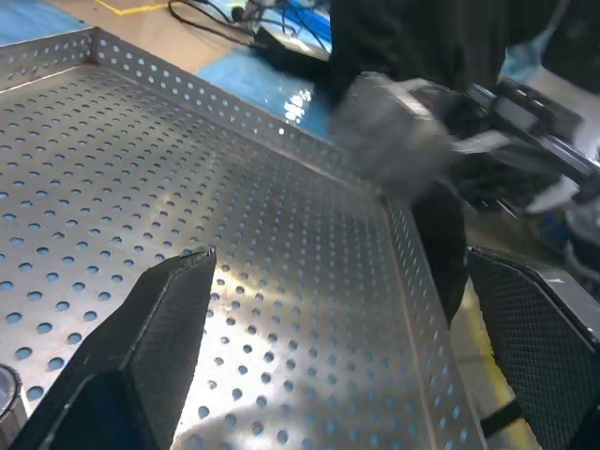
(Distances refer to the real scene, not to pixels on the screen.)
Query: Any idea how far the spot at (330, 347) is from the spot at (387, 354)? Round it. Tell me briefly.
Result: The distance is about 0.05m.
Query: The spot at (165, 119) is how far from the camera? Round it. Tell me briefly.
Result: About 0.39m.
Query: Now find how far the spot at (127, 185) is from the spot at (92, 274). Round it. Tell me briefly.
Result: I'd say 0.10m.
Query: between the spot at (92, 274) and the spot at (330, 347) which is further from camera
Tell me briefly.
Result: Probably the spot at (330, 347).
